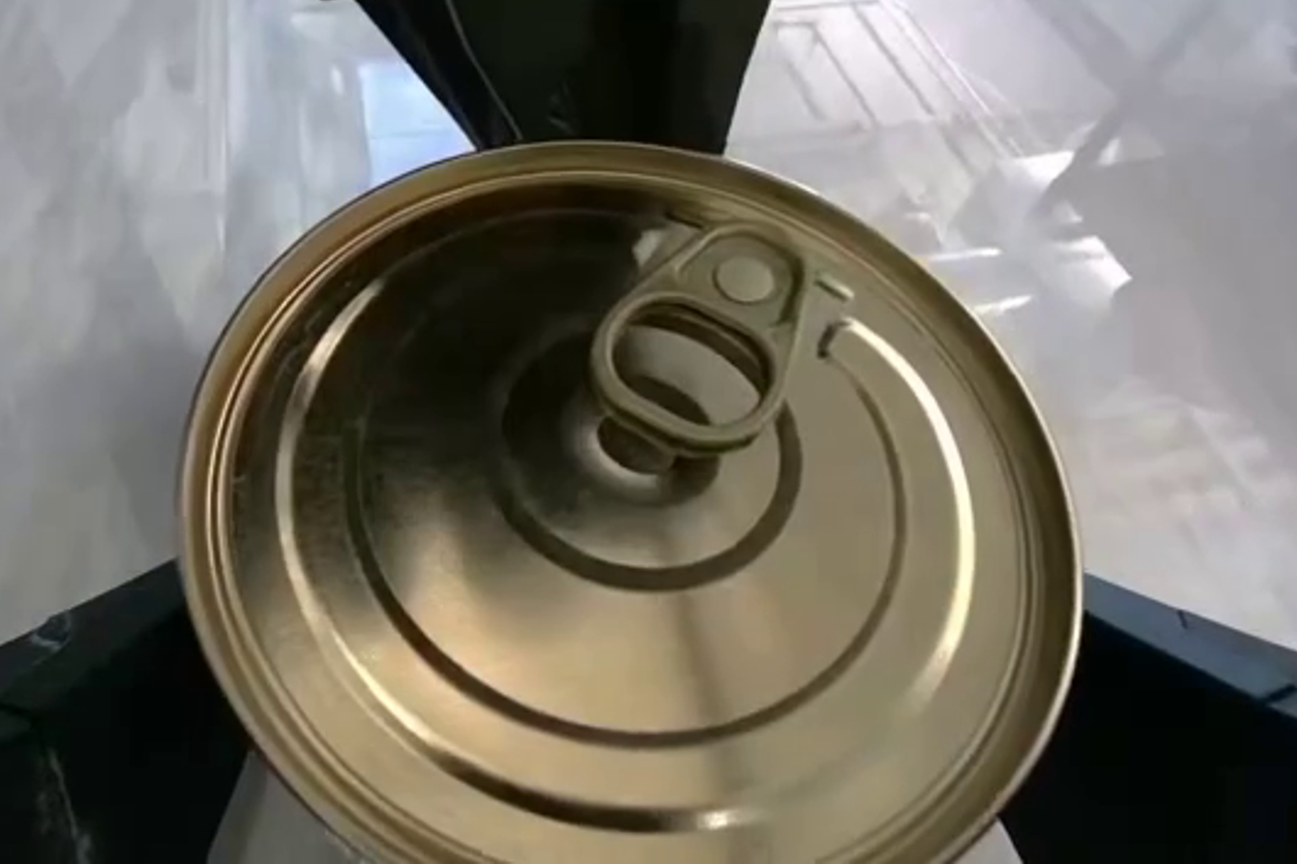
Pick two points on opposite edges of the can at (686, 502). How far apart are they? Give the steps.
Actual size ≈ 7.7 cm
Edges: (179, 502), (1068, 502)
Size in the image = 1068 − 179 = 889 px
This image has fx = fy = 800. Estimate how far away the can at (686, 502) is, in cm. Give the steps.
Depth = focal length × actual size / size in the image = 800 × 7.7 / 889 = 6.9 cm
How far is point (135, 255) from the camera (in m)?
0.148
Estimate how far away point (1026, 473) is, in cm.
7.1
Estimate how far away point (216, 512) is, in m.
0.066
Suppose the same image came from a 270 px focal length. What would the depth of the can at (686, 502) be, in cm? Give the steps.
Depth = focal length × actual size / size in the image = 270 × 7.7 / 889 = 2.3 cm
